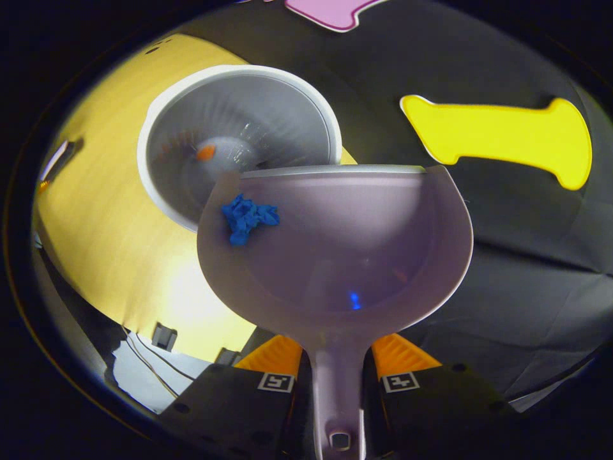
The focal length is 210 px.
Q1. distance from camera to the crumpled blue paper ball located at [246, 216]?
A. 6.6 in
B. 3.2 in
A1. A

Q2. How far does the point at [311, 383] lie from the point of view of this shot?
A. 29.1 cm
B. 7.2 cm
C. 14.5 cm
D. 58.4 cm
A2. B

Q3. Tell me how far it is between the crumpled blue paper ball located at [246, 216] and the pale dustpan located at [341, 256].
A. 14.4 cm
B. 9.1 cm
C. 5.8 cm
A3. B

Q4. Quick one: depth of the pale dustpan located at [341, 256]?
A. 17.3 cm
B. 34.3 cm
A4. A

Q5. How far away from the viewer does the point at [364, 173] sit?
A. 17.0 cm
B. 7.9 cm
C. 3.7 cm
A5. A

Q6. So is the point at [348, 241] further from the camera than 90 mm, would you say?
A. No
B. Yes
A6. B

